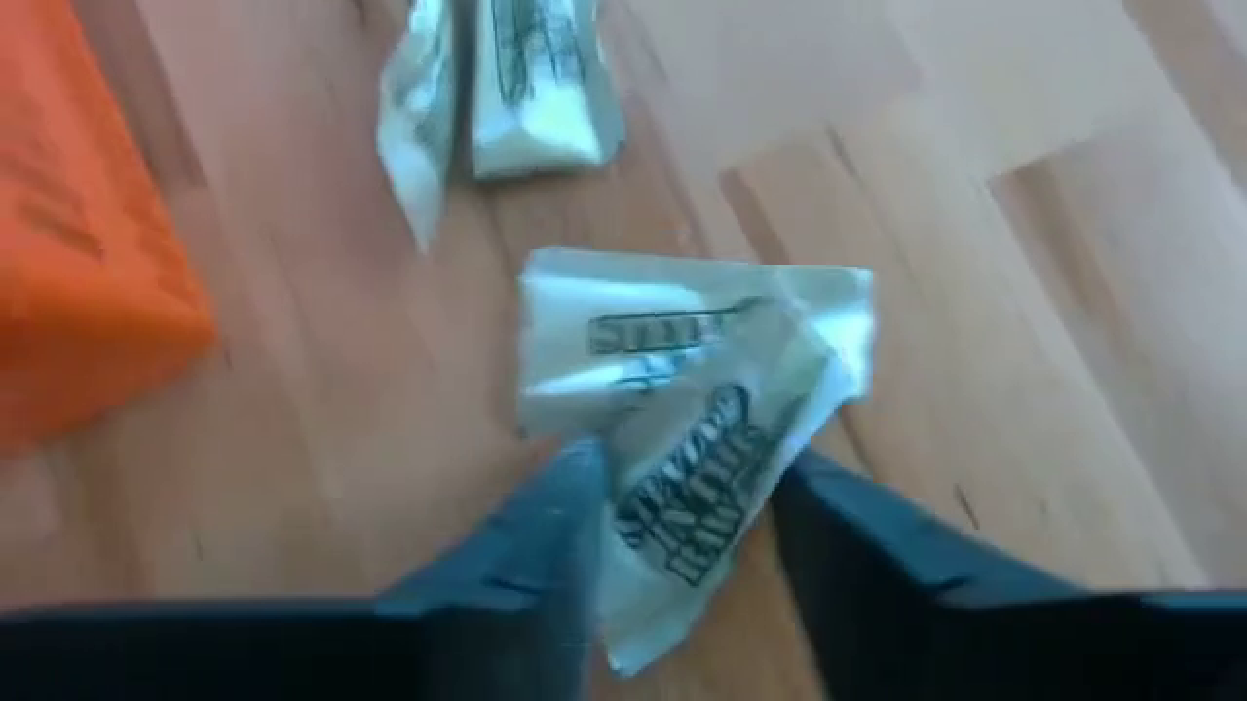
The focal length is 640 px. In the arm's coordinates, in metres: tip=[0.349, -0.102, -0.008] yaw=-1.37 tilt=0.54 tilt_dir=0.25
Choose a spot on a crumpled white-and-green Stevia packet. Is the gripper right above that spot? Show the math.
Crumpled white-and-green Stevia packet: pixel (694, 421)
Going straight down, the gripper lands at: (692, 460)
Offset right in the picture ≈ -0.001 m
Offset up in the picture ≈ 0.005 m
Picture right, in the arm's axes = (cos(yaw), sin(yaw)) = (cos(-1.37), sin(-1.37)) = (0.199, -0.980)
Picture up, in the arm's axes = (-sin(yaw), cos(yaw)) = (0.980, 0.199)
Move = offset right · picture right + offset up · picture up = -0.001 · (0.199, -0.980) + 0.005 · (0.980, 0.199) = (0.005, 0.002) m
Target = tip + move = (0.349, -0.102) + (0.005, 0.002) = (0.354, -0.100) m
Length of the move = √(0.005² + 0.002²) = 0.005 m
Lined up (within 0.02 m)? 0.005 < 0.02, so yes
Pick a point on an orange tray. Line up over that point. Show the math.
Orange tray: pixel (78, 254)
Going straight down, the gripper lands at: (692, 460)
Offset right in the picture ≈ -0.080 m
Offset up in the picture ≈ 0.024 m
Picture right, in the arm's axes = (cos(yaw), sin(yaw)) = (cos(-1.37), sin(-1.37)) = (0.199, -0.980)
Picture up, in the arm's axes = (-sin(yaw), cos(yaw)) = (0.980, 0.199)
Move = offset right · picture right + offset up · picture up = -0.080 · (0.199, -0.980) + 0.024 · (0.980, 0.199) = (0.008, 0.083) m
Target = tip + move = (0.349, -0.102) + (0.008, 0.083) = (0.357, -0.019) m
Length of the move = √(0.008² + 0.083²) = 0.083 m
Lined up before the move (within 0.02 m)? 0.083 ≥ 0.02, so no
